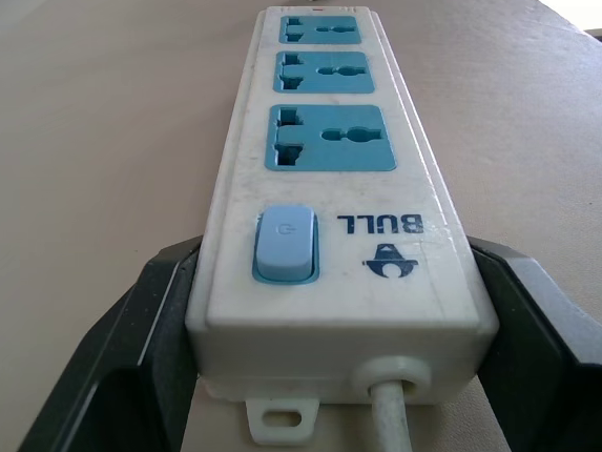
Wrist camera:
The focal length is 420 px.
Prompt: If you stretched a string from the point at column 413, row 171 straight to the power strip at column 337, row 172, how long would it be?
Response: 1.8 cm

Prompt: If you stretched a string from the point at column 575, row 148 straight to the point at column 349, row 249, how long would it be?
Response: 12.1 cm

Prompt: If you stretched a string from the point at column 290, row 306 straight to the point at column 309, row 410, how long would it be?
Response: 3.1 cm

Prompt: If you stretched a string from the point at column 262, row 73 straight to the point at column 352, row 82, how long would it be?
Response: 3.0 cm

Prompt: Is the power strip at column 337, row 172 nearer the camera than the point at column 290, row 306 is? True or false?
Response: false

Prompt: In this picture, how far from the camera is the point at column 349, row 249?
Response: 8.2 cm

